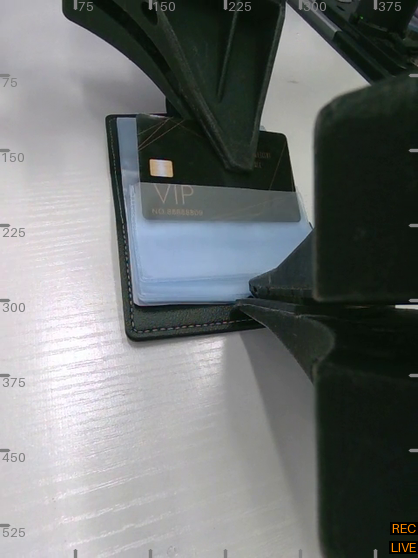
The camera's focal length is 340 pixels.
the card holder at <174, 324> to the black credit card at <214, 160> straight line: 8.8 centimetres
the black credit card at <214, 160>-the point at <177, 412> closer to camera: the point at <177, 412>
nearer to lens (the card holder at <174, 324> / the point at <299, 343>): the point at <299, 343>
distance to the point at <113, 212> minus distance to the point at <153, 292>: 3.4 centimetres
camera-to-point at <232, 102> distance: 17.0 centimetres
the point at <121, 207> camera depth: 16.4 centimetres
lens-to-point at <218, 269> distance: 15.1 centimetres
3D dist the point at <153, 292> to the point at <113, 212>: 5.8 centimetres
